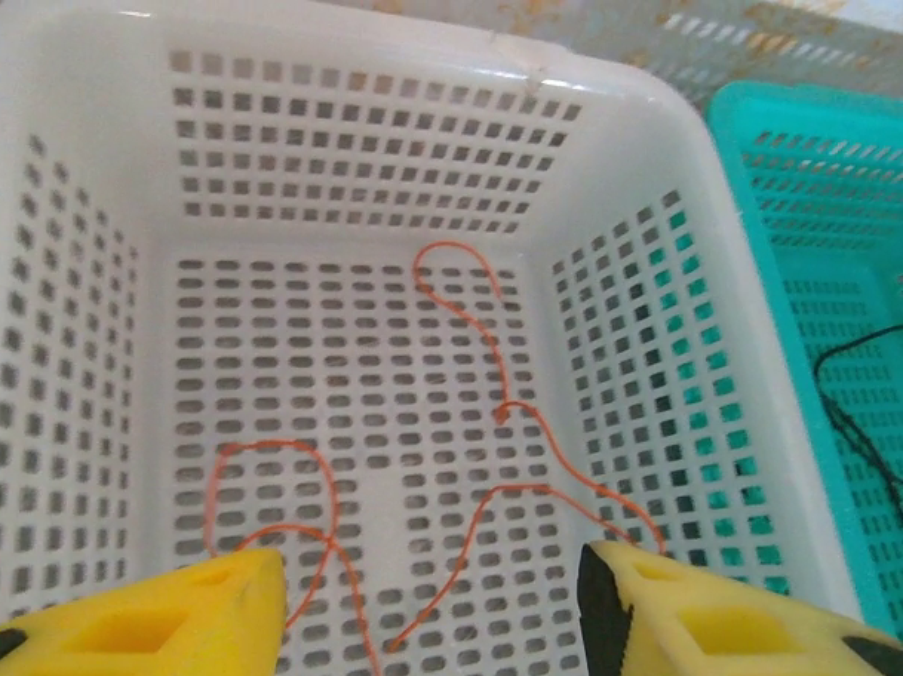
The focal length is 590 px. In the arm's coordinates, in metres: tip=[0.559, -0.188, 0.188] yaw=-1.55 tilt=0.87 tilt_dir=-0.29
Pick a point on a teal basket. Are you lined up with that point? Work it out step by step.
Teal basket: at (811, 154)
Where the gripper would land if lowered straight down: (298, 575)
Gap right in the picture ≈ 0.237 m
Gap up in the picture ≈ 0.203 m
Picture right, in the arm's axes = (cos(yaw), sin(yaw)) = (cos(-1.55), sin(-1.55)) = (0.021, -1.000)
Picture up, in the arm's axes = (-sin(yaw), cos(yaw)) = (1.000, 0.021)
Move = gap right * picture right + gap up * picture up = 0.237 * (0.021, -1.000) + 0.203 * (1.000, 0.021) = (0.208, -0.233) m
New position = tip + move = (0.559, -0.188) + (0.208, -0.233) = (0.767, -0.421) m
Length of the move = sqrt(0.208^2 + (-0.233)^2) = 0.312 m
Lined up (within 0.02 m)? 0.312 >= 0.02, so no
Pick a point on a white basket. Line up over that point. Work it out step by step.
White basket: at (202, 191)
Where the gripper would land if lowered straight down: (298, 575)
Gap right in the picture ≈ -0.056 m
Gap up in the picture ≈ 0.153 m
Picture right, in the arm's axes = (cos(yaw), sin(yaw)) = (cos(-1.55), sin(-1.55)) = (0.021, -1.000)
Picture up, in the arm's axes = (-sin(yaw), cos(yaw)) = (1.000, 0.021)
Move = gap right * picture right + gap up * picture up = -0.056 * (0.021, -1.000) + 0.153 * (1.000, 0.021) = (0.152, 0.059) m
New position = tip + move = (0.559, -0.188) + (0.152, 0.059) = (0.711, -0.129) m
Length of the move = sqrt(0.152^2 + 0.059^2) = 0.163 m
Already lined up (within 0.02 m)? 0.163 >= 0.02, so no
